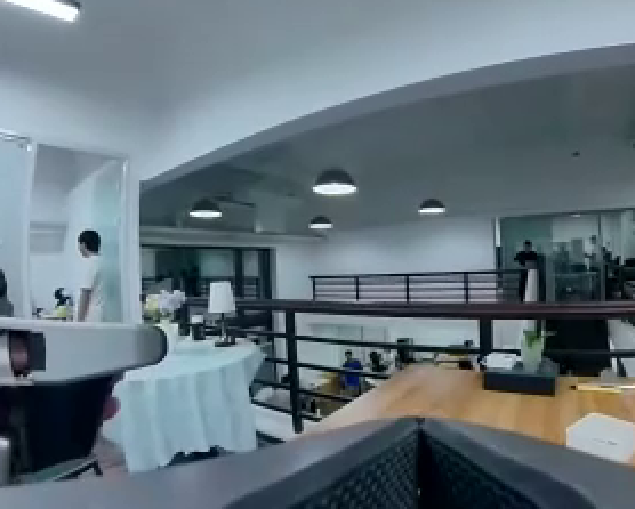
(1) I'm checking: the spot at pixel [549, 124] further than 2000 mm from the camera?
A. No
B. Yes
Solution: B.
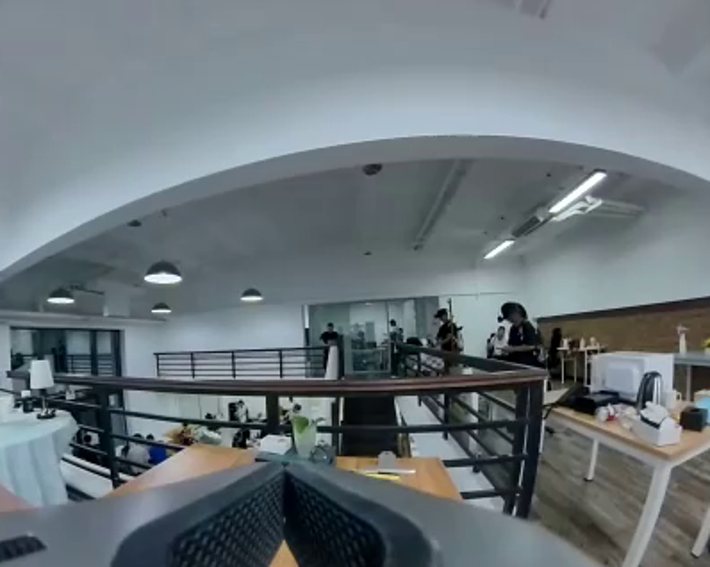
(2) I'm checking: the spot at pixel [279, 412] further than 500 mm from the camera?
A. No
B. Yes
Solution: B.
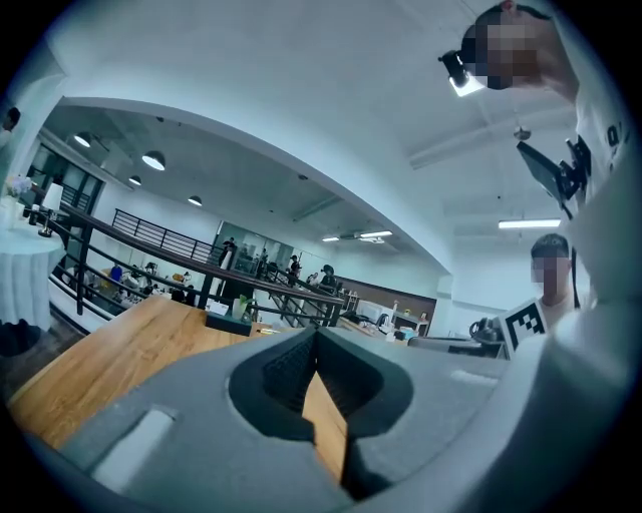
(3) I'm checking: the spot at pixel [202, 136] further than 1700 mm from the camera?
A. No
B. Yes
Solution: B.
